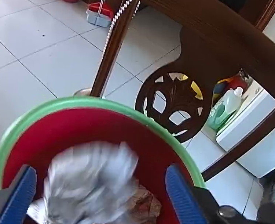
<question>How far away from the viewer does the point at <244, 111> sit?
A: 1.3 m
B: 0.3 m
C: 0.1 m
D: 0.6 m</question>
<answer>A: 1.3 m</answer>
<question>How far away from the viewer does the point at <272, 159> sit?
A: 0.8 m
B: 1.3 m</question>
<answer>B: 1.3 m</answer>
<question>How far away from the viewer does the point at <45, 35> sit?
A: 0.9 m
B: 1.6 m</question>
<answer>B: 1.6 m</answer>
<question>How far away from the viewer does the point at <2, 179> sit?
A: 0.4 m
B: 0.1 m
C: 0.2 m
D: 0.8 m</question>
<answer>C: 0.2 m</answer>
<question>How far away from the viewer does the point at <178, 178> sit? No need to be exact.</question>
<answer>0.1 m</answer>
<question>How far away from the viewer does the point at <37, 86> sit?
A: 0.2 m
B: 0.4 m
C: 1.2 m
D: 0.7 m</question>
<answer>C: 1.2 m</answer>
<question>The point at <45, 52> is how far from the camera?
A: 2.3 m
B: 1.4 m
C: 0.9 m
D: 0.6 m</question>
<answer>B: 1.4 m</answer>
<question>Is the red bin seen at <45, 136> out past 0.5 m from the camera?
A: No
B: Yes</question>
<answer>A: No</answer>
